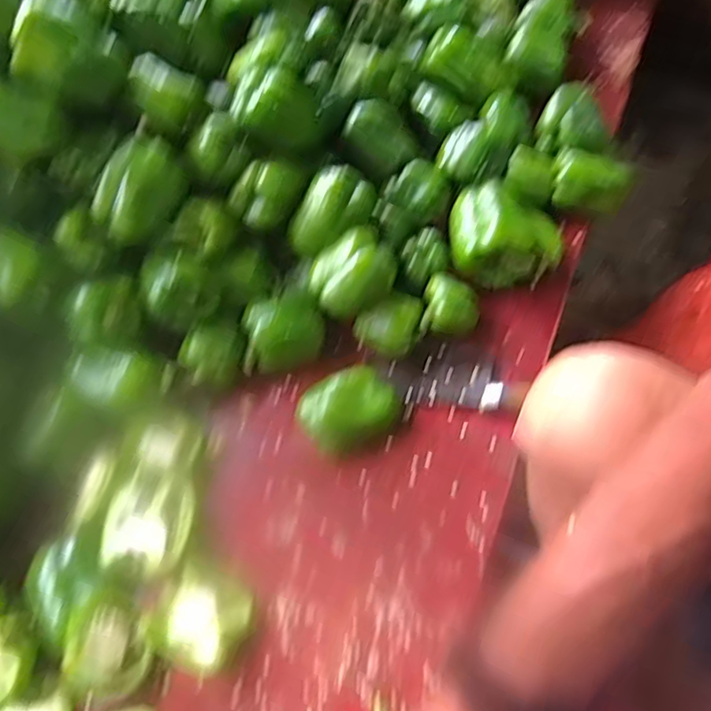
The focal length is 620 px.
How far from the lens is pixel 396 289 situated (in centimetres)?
63.0

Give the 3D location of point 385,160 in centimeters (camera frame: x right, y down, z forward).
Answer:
(3.6, -22.8, 72.1)

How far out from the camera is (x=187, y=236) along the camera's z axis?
0.633 m

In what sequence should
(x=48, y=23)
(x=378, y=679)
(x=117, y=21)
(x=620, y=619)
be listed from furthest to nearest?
(x=117, y=21)
(x=48, y=23)
(x=378, y=679)
(x=620, y=619)

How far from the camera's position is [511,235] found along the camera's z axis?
0.633 m

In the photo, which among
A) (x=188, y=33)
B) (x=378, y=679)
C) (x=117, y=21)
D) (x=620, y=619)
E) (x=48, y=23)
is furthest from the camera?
(x=188, y=33)

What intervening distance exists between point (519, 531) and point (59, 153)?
0.554 meters

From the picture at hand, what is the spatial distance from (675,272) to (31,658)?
1.095 metres

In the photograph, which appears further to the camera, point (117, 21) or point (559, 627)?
point (117, 21)

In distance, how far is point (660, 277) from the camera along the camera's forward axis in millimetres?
1094

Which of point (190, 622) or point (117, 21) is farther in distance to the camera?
point (117, 21)

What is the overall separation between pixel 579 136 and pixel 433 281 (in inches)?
11.40

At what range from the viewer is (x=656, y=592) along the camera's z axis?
0.938ft

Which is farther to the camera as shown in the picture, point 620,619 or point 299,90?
point 299,90

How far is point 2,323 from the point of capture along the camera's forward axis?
0.576 metres

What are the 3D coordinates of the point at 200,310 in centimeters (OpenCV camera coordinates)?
(-15.2, -4.4, 62.5)

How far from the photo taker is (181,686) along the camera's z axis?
508mm

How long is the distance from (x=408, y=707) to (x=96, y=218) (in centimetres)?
51.5

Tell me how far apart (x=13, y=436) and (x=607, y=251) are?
3.165 ft

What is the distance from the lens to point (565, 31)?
35.91 inches

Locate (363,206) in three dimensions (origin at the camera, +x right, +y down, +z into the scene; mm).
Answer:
(10, -157, 653)

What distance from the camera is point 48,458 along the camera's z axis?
577mm

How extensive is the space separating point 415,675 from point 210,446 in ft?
0.903
